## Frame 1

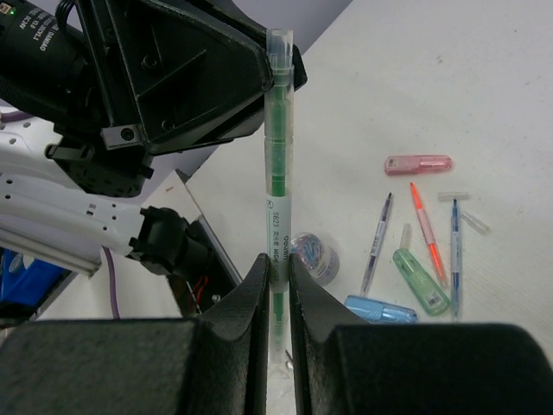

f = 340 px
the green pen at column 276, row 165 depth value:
12 centimeters
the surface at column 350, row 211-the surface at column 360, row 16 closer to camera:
the surface at column 350, row 211
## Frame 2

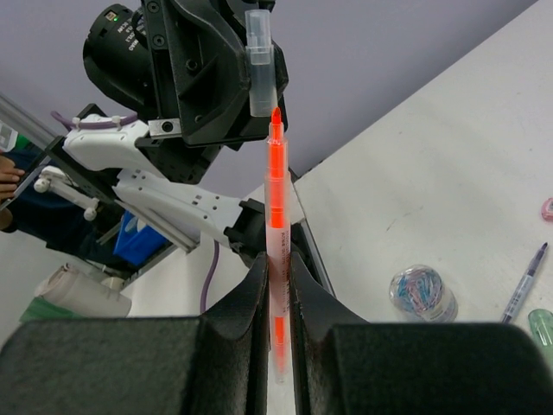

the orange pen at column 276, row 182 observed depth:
12 centimeters
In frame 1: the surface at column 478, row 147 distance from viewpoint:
42 centimeters
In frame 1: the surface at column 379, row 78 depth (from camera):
57 centimeters
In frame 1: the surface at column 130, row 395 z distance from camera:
3 centimeters
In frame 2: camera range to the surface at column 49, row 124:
63 centimeters
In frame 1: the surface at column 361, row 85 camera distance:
59 centimeters
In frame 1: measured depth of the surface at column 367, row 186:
48 centimeters
